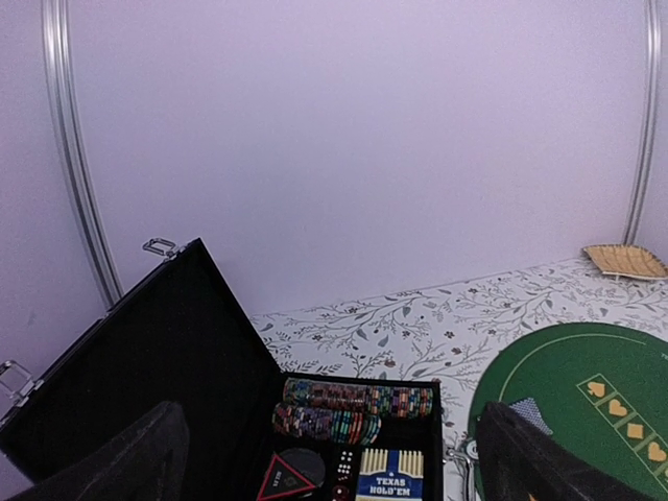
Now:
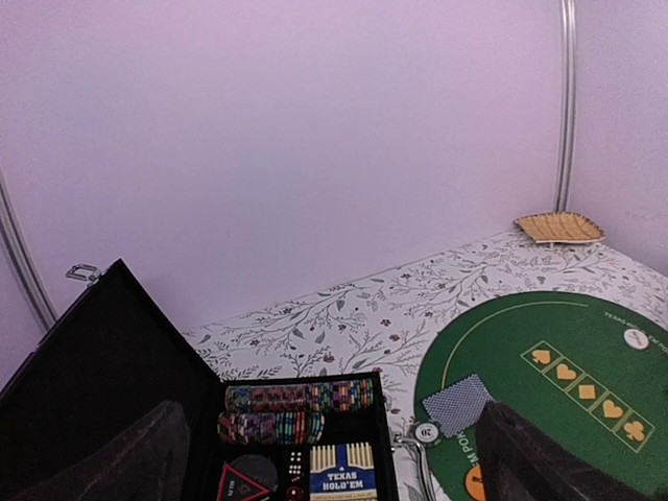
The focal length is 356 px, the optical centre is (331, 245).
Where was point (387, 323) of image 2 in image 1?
[451, 335]
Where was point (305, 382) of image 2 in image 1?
[366, 383]
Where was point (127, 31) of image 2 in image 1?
[223, 15]
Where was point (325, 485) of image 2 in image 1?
[372, 489]
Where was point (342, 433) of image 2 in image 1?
[397, 439]
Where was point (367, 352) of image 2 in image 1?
[429, 361]
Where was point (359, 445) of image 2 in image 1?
[412, 453]
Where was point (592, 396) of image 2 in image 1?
[639, 435]
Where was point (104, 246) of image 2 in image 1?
[179, 224]
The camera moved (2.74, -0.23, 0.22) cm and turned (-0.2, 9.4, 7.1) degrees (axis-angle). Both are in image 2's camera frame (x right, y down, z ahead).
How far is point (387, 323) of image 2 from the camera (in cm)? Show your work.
Same point in image 1: (451, 335)
Lens distortion: too large to triangulate
Depth by eye: about 55.8 cm
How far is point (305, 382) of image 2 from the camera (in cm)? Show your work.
Same point in image 1: (366, 383)
Lens distortion: too large to triangulate
Depth by eye: about 42.0 cm
